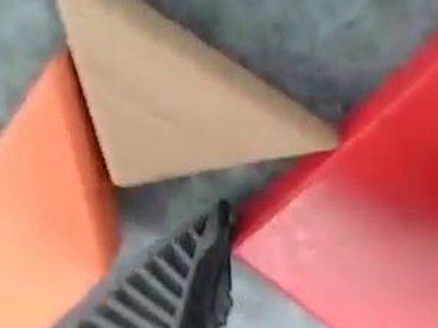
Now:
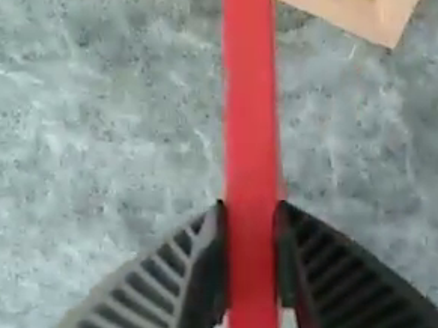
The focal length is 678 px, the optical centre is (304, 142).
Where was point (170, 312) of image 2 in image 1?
on the gripper
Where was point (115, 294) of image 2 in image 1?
on the gripper
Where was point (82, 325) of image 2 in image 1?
on the gripper
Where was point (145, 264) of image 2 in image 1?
on the gripper
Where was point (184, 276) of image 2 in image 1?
on the gripper
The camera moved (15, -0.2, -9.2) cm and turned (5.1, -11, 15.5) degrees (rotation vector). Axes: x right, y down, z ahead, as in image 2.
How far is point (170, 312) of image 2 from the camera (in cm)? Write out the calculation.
Match in image 1: it moves with the camera, so can't triangulate
Depth by eye ≈ 9.6 cm
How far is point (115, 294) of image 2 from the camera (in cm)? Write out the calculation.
Match in image 1: it moves with the camera, so can't triangulate
Depth by eye ≈ 9.9 cm
